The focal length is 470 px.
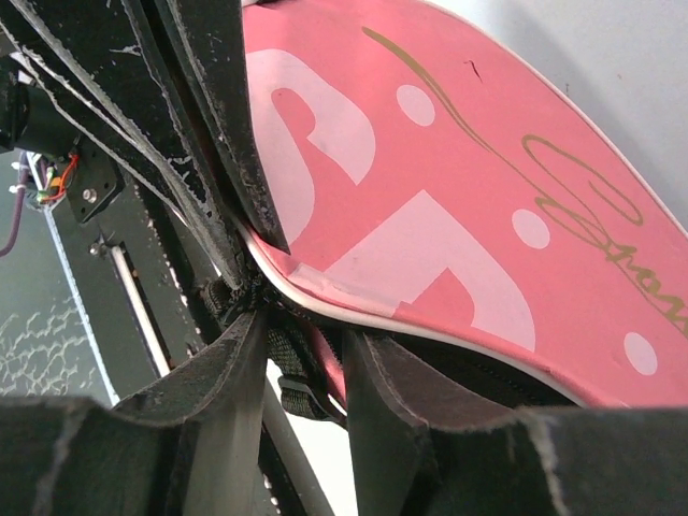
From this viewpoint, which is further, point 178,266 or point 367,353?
point 178,266

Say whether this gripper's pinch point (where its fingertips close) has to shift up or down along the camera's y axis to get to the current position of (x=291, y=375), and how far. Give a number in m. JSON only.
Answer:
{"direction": "down", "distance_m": 0.020}

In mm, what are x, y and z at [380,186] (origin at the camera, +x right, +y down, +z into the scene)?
(13, -26, 173)

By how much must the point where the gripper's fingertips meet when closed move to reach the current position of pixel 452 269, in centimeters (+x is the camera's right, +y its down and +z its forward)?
(5.1, -1.3, 2.1)

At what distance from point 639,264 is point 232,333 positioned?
193mm

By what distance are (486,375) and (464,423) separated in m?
0.081

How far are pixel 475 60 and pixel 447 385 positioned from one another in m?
0.196

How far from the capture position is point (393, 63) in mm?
205

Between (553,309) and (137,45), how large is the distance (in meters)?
0.166

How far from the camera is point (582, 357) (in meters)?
0.180

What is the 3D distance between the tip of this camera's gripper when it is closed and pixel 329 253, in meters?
0.020

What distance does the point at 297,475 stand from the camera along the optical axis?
350mm

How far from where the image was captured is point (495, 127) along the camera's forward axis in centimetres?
21.8

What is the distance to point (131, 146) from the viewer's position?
0.411 ft

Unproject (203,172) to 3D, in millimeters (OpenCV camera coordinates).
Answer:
(-32, -20, 104)

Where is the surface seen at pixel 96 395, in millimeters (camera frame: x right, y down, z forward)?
(-241, 133, 431)

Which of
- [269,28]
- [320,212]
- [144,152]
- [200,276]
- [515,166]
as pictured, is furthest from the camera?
[200,276]

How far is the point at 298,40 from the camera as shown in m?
0.186

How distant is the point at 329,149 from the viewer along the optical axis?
6.68 inches

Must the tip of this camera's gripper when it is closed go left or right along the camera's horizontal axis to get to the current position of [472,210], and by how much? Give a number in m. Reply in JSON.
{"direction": "right", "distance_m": 0.064}

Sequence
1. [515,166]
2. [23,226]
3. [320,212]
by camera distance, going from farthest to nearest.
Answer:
[23,226] > [515,166] > [320,212]

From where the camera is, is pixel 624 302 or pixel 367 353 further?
pixel 624 302

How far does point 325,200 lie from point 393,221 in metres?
0.027

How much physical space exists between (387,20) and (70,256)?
15.91 inches

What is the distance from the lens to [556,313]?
0.184 meters

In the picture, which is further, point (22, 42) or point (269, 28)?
point (269, 28)

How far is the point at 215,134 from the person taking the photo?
0.334ft
